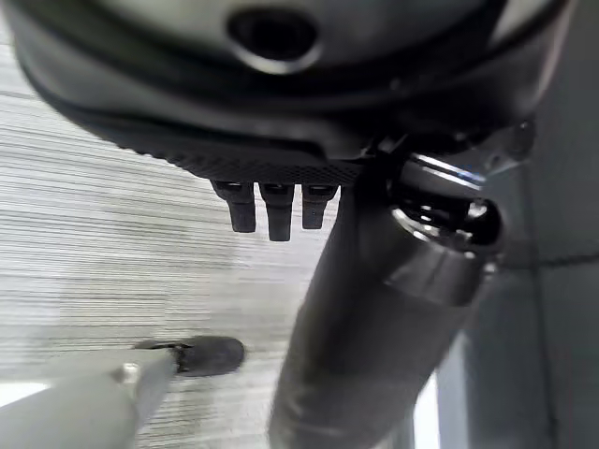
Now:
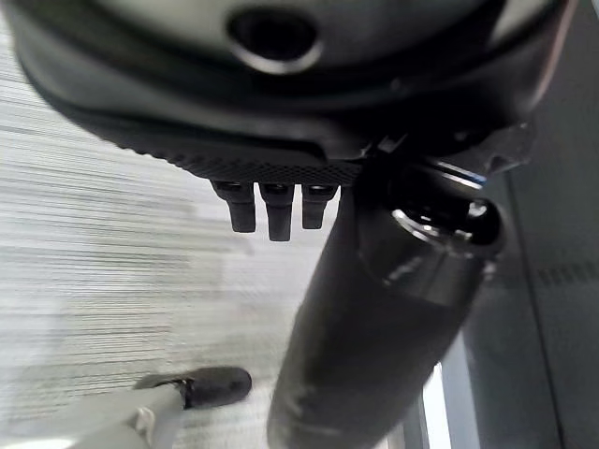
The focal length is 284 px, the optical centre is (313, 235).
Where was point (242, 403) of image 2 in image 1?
[235, 373]
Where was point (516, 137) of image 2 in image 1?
on the gripper
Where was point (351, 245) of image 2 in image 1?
on the gripper
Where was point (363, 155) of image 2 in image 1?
on the gripper
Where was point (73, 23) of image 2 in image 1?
on the gripper
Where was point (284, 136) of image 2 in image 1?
on the gripper
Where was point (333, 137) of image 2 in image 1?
on the gripper
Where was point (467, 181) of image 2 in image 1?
on the gripper
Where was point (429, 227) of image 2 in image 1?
on the gripper
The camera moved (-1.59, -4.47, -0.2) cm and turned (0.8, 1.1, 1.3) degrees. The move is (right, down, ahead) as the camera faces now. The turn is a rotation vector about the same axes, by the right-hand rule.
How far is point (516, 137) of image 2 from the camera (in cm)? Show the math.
Same point in image 1: it moves with the camera, so can't triangulate
Depth ≈ 6.3 cm
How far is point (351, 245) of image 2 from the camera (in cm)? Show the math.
Same point in image 1: it moves with the camera, so can't triangulate
Depth ≈ 7.1 cm
